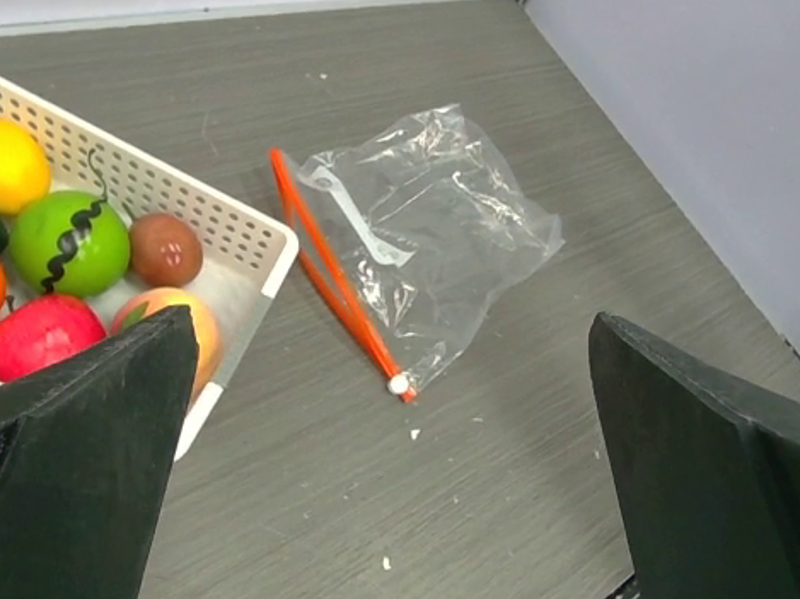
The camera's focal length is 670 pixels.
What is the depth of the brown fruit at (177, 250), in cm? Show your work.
Actual span ~ 5.3 cm
Edge pixels: (132, 250), (202, 250)
Span in pixels = 202 - 132 = 70 px
Depth = focal length * actual span / span in pixels = 670 * 5.3 / 70 = 50.7 cm
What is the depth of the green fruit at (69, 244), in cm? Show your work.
Actual span ~ 7.4 cm
Edge pixels: (69, 191), (69, 294)
Span in pixels = 294 - 191 = 103 px
Depth = focal length * actual span / span in pixels = 670 * 7.4 / 103 = 48.1 cm
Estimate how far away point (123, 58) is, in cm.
68.0
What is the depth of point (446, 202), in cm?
69.5
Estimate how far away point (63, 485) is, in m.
0.09
